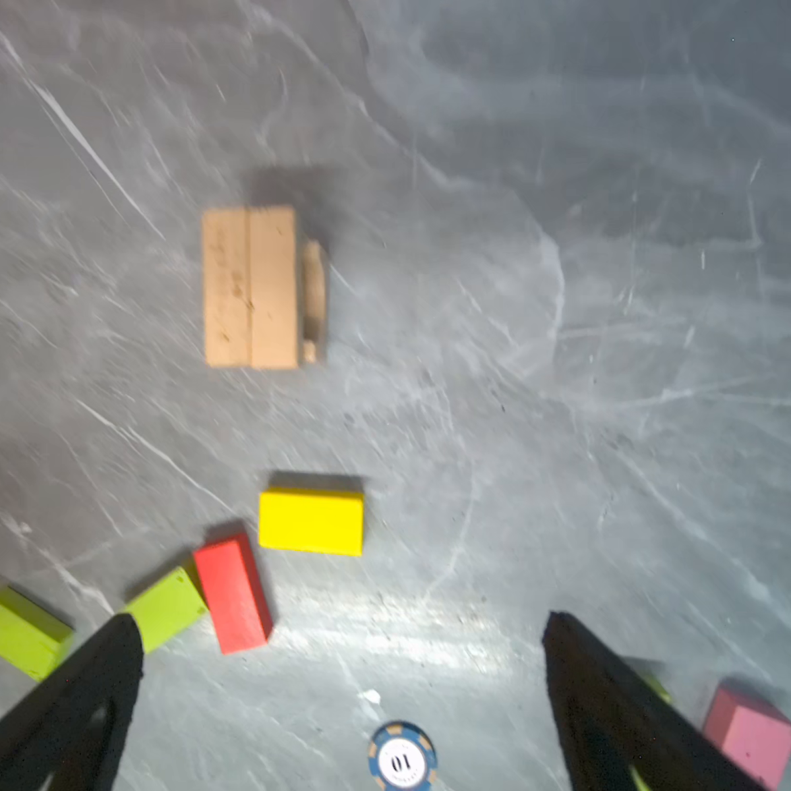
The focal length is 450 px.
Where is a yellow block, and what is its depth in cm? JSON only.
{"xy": [309, 520], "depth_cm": 25.3}
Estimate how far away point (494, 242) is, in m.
0.248
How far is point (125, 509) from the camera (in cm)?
28.8
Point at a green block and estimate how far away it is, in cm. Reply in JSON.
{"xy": [19, 630], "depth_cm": 28.6}
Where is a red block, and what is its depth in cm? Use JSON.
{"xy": [225, 558], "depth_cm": 26.2}
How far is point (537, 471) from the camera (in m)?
0.247
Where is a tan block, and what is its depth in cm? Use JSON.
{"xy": [225, 223], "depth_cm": 22.6}
